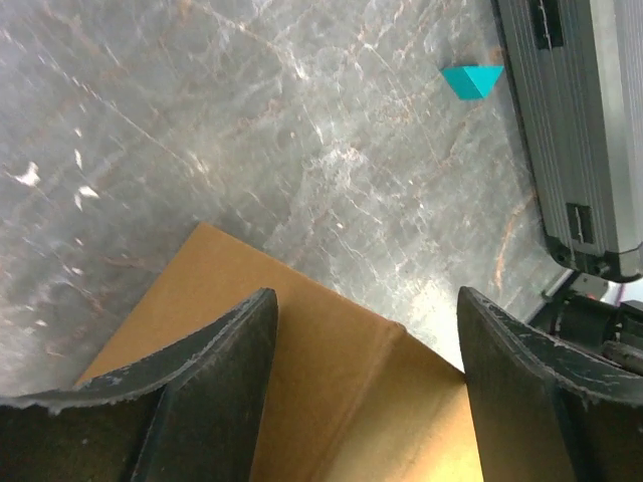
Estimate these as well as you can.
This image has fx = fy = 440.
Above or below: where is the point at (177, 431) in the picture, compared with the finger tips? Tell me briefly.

In the picture, the point at (177, 431) is below the finger tips.

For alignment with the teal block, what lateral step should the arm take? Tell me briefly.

I'd say 8.2 centimetres right.

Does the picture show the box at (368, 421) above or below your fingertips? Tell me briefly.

The box at (368, 421) appears below the fingertips in the picture.

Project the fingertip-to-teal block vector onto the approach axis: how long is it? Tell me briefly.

The teal block: 23.2 centimetres.

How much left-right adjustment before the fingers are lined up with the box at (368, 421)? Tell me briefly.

0.1 centimetres right, roughly.

